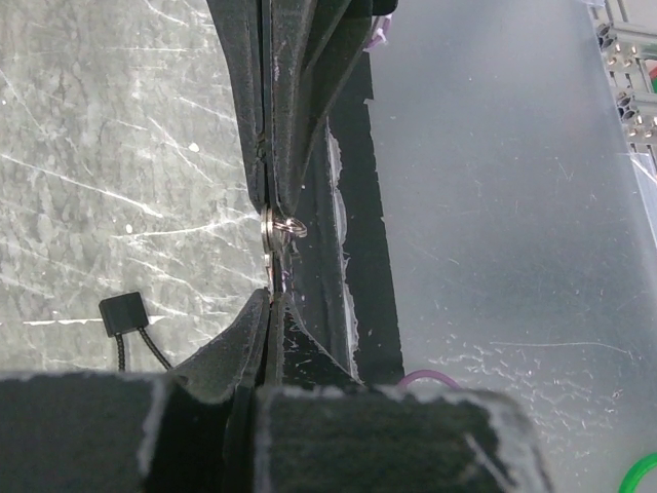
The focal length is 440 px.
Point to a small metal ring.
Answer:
(267,230)

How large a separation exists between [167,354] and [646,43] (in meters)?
0.796

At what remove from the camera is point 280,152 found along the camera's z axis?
0.395ft

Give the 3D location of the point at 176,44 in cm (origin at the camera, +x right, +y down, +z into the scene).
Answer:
(-16.6, -22.0, 47.1)

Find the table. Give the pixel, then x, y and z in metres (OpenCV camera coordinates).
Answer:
(13, 154), at (-0.293, -0.086, 0.388)

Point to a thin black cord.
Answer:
[125, 308]

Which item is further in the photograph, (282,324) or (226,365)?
(282,324)

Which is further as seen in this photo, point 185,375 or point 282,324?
point 282,324

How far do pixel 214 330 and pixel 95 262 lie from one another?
0.406 ft

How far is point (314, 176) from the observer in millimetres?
479

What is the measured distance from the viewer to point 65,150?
0.404m

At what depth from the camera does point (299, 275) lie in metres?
0.443

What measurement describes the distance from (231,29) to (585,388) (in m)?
0.549

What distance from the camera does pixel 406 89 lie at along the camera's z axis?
547mm

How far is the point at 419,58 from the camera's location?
56.9cm

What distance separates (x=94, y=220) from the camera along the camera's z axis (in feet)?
1.299

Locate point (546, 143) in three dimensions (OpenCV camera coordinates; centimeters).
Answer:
(28.2, -13.4, 59.6)

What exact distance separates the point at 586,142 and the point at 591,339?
26.6 cm

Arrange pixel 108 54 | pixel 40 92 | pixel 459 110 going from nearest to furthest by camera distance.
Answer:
pixel 40 92 < pixel 108 54 < pixel 459 110

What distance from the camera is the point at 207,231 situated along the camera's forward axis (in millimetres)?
427
